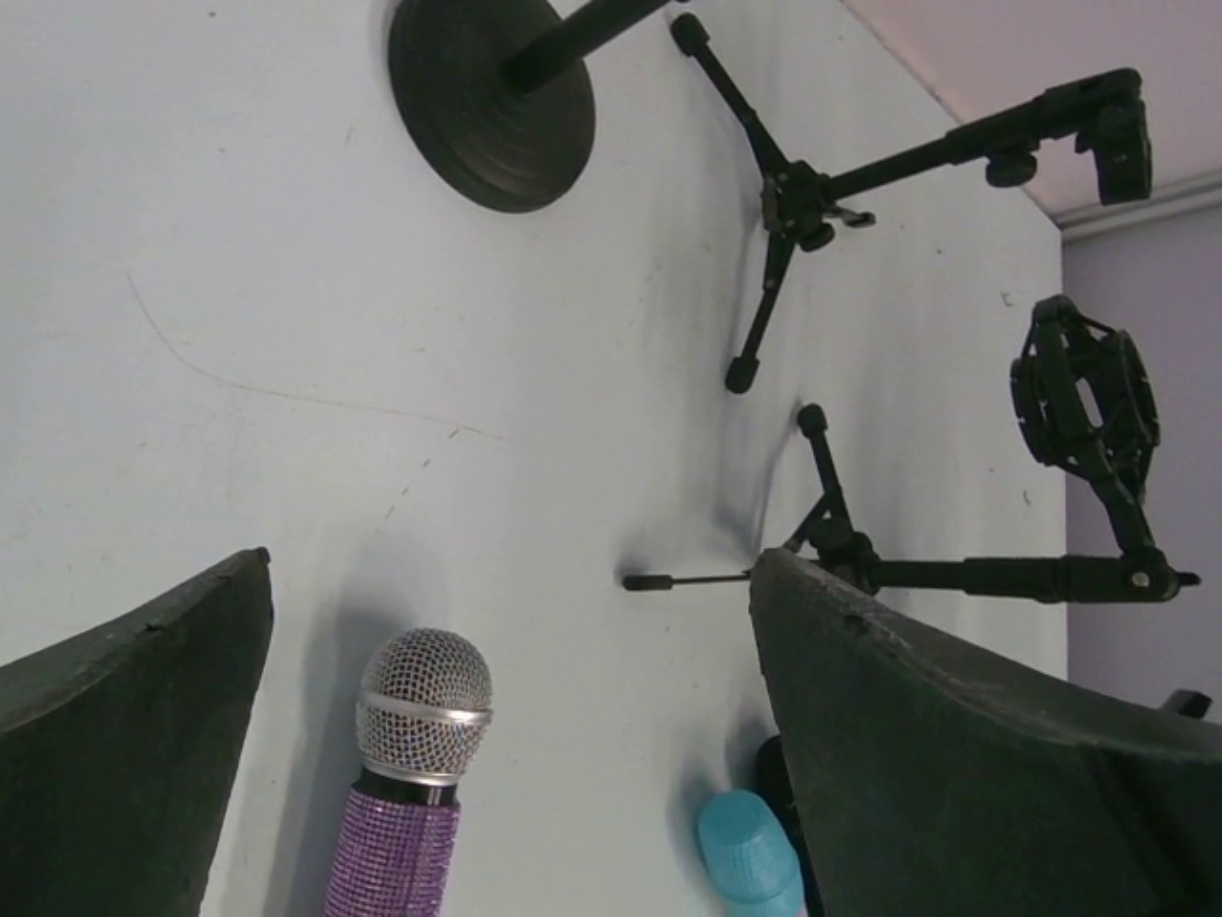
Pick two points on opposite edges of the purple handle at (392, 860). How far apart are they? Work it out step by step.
Real size ≈ 3.9 cm
Opposite edges: (336, 849), (448, 872)
Apparent size = √((448 − 336)² + (872 − 849)²) = 114 px
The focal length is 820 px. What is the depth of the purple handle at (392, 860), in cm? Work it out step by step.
Depth = focal length × real size ÷ apparent size = 820 × 3.9 ÷ 114 = 28.1 cm
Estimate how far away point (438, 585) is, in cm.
33.9
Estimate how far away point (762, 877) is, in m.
0.40
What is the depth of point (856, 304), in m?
0.58
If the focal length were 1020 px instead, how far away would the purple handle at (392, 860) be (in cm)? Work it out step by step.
Depth = focal length × real size ÷ apparent size = 1020 × 3.9 ÷ 114 = 34.9 cm
